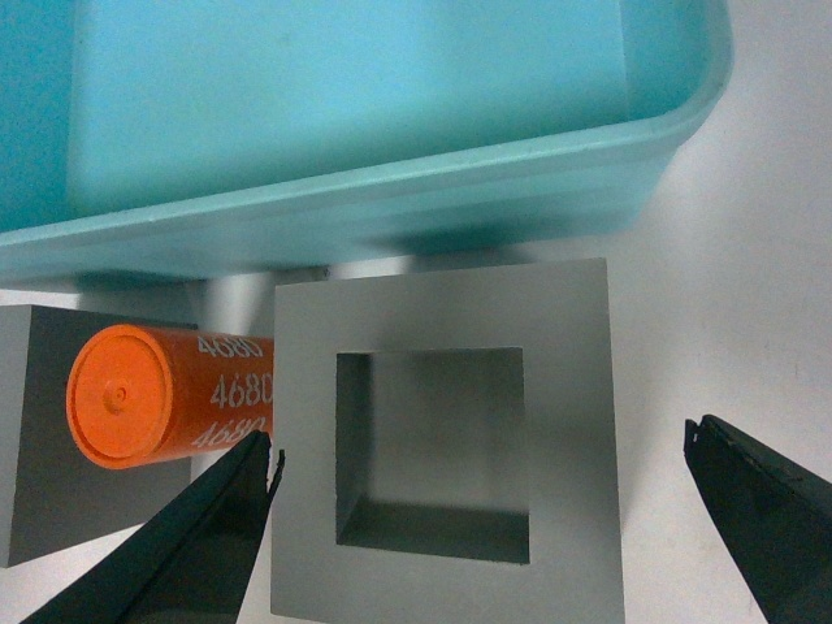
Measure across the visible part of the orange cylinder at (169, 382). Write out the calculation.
Actual size: about 4.3 cm
Endpoints: (169, 329), (169, 459)
Apparent size = 459 - 329 = 130 px
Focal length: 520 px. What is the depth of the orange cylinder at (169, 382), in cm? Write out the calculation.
Depth = focal length * actual size / apparent size = 520 * 4.3 / 130 = 17.2 cm
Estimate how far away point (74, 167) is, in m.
0.290
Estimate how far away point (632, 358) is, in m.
0.193
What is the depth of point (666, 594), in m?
0.181
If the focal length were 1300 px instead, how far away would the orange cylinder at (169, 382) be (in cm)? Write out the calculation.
Depth = focal length * actual size / apparent size = 1300 * 4.3 / 130 = 43.0 cm
